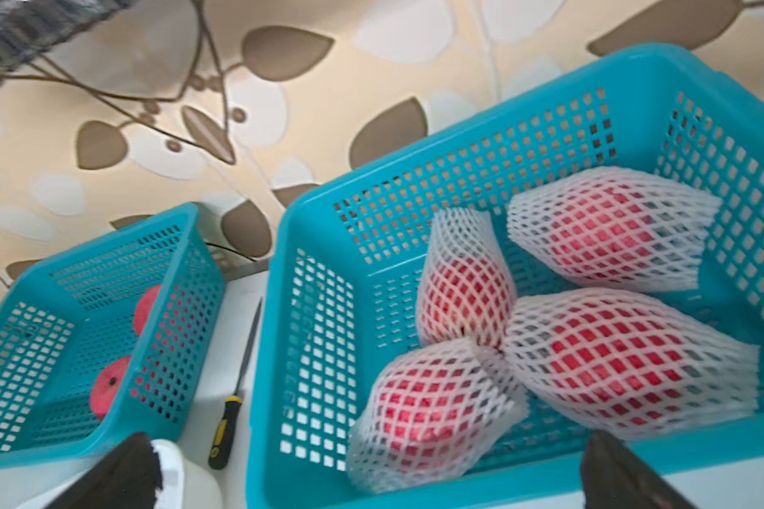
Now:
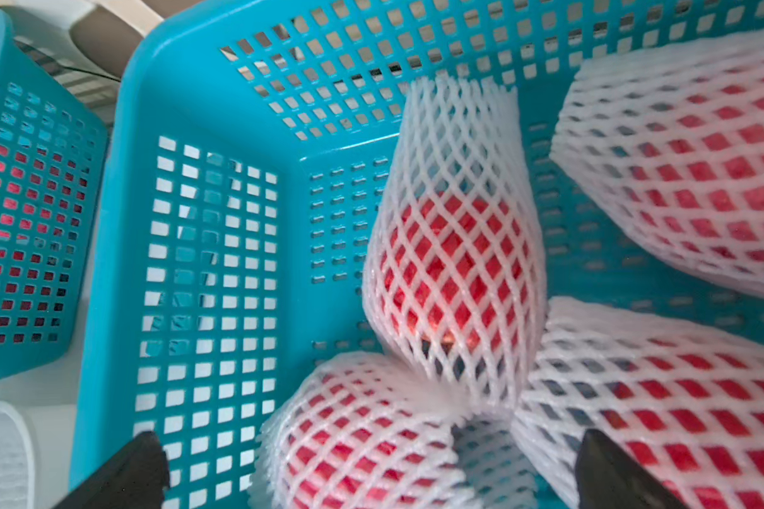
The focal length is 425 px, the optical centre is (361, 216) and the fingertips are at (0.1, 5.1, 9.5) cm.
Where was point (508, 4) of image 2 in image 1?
[478, 175]
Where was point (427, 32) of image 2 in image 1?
[438, 192]
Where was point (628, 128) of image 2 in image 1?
[547, 216]
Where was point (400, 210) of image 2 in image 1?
[438, 269]
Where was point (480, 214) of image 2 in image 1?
[482, 264]
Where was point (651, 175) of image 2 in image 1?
[559, 236]
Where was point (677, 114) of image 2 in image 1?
[564, 206]
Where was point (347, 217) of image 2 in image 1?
[399, 306]
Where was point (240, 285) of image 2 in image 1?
[334, 343]
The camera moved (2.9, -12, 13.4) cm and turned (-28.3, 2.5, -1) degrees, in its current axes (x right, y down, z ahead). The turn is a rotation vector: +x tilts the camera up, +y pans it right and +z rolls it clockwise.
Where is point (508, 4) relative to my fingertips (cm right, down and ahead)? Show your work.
Same point in image 1: (478, 175)
Lens distortion: small, but non-square pixels can throw off triangulation
Estimated depth ≈ 18.6 cm
Right of the camera ≈ 6.4 cm
Down from the camera ≈ -8.7 cm
From the fingertips = (right, down, depth) - fingertips = (6.4, -8.7, 18.6) - (0.1, 5.1, 9.5) = (6.3, -13.8, 9.1) cm
Is that point where the fingertips would close? no
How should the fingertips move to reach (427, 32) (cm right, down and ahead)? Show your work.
Same point in image 1: (438, 192)
Lens distortion: small, but non-square pixels can throw off triangulation
Estimated depth ≈ 19.9 cm
Right of the camera ≈ 3.1 cm
Down from the camera ≈ -8.0 cm
From the fingertips = (right, down, depth) - fingertips = (3.1, -8.0, 19.9) - (0.1, 5.1, 9.5) = (3.0, -13.1, 10.4) cm
Is that point where the fingertips would close? no
